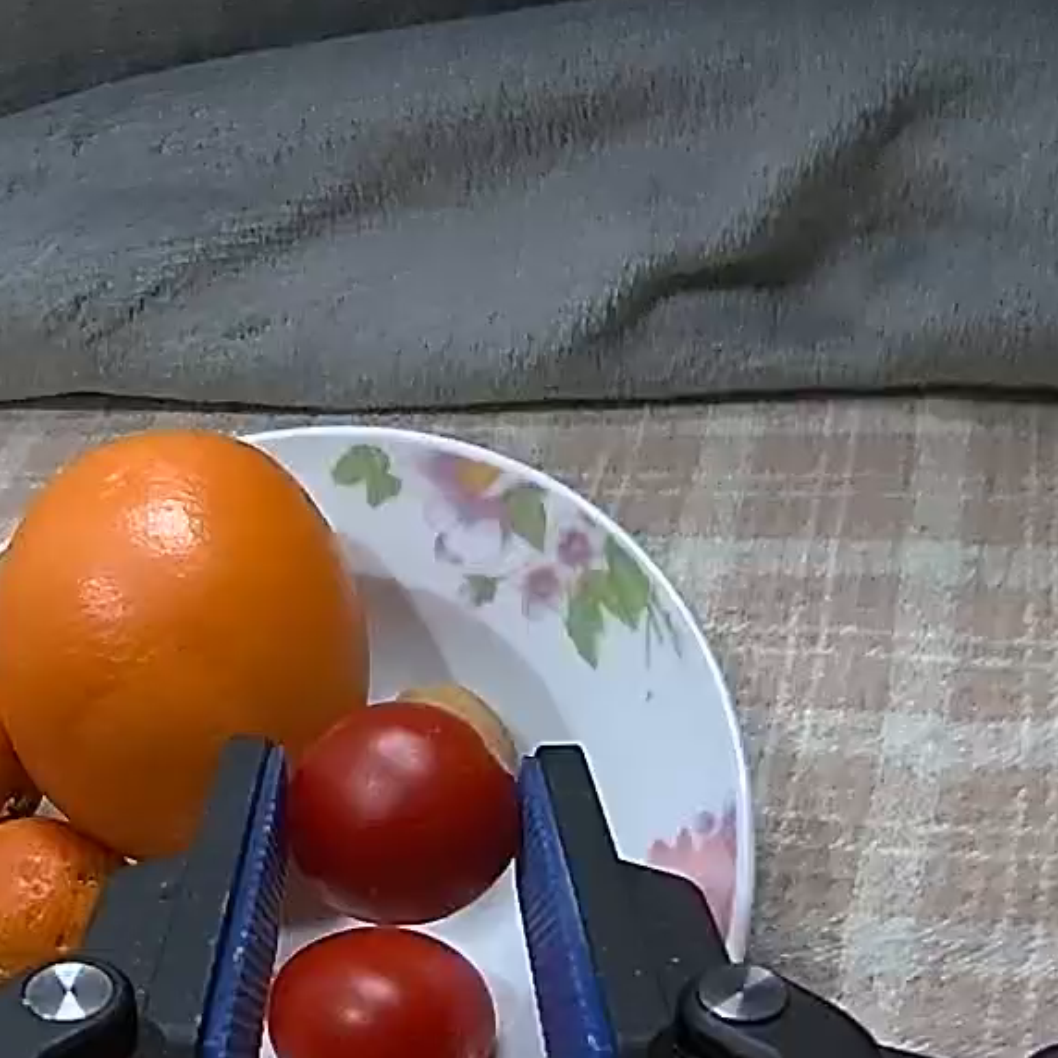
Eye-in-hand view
To get the large orange at pixel [171, 600] more centred, should the arm rotate the camera a bit left?
Options: no | yes
=> yes
Scanning the picture right to left like Arabic text, which would you reach first, the cherry tomato at pixel [396, 792] or the large orange at pixel [171, 600]?
Options: the cherry tomato | the large orange
=> the cherry tomato
After applying np.flipud to the image, which would appear higher, the large orange at pixel [171, 600] or the cherry tomato at pixel [396, 792]?
Options: the cherry tomato | the large orange
=> the cherry tomato
